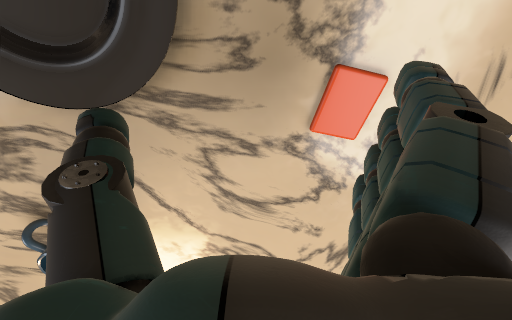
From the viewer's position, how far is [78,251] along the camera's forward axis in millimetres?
81

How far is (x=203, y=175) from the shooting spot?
331mm

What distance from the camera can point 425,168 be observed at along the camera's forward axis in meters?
0.061

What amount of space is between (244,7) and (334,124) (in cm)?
14.2

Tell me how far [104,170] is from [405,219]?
11.2cm

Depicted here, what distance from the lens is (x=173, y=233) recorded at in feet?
1.342

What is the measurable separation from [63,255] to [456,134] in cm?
12.4

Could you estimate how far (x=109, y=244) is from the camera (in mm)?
83

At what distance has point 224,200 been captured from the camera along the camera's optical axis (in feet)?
1.182

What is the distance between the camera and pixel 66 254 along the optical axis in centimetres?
8.1

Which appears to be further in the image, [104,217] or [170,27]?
[170,27]

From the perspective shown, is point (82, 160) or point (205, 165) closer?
point (82, 160)

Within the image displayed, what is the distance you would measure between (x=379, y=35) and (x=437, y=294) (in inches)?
9.63

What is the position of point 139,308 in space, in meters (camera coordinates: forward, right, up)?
(0.031, -0.014, -0.018)

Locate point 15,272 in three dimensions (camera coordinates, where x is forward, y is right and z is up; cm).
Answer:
(49.1, -46.1, -21.6)

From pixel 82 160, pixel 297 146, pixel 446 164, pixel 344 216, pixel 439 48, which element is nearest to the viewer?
pixel 446 164

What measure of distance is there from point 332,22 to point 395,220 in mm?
214

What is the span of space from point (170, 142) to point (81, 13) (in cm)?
14.1

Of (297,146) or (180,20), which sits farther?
(297,146)

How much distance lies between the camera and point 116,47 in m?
0.220

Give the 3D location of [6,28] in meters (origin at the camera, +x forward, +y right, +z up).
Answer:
(0.221, -0.215, 0.113)

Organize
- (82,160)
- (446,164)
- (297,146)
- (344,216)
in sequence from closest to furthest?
1. (446,164)
2. (82,160)
3. (297,146)
4. (344,216)

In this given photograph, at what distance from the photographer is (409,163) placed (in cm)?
6.6
